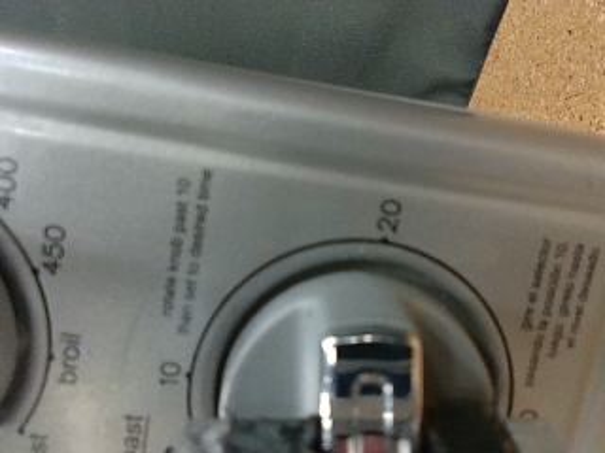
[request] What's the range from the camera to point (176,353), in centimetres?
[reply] 7.5
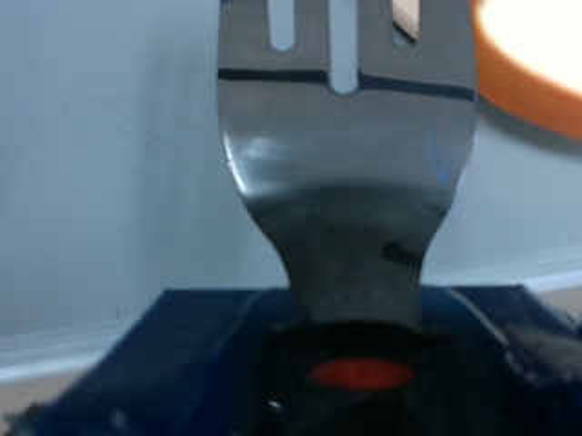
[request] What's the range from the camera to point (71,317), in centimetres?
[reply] 18.1
